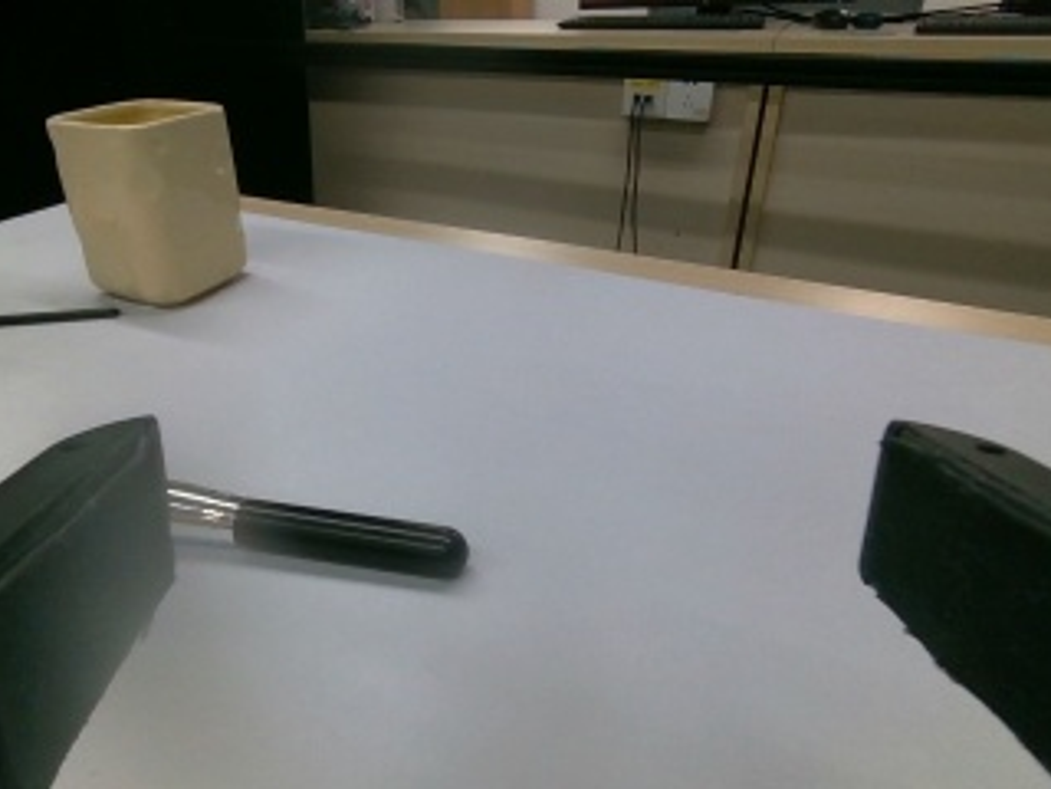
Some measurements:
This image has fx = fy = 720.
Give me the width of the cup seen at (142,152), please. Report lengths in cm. ~9.6cm
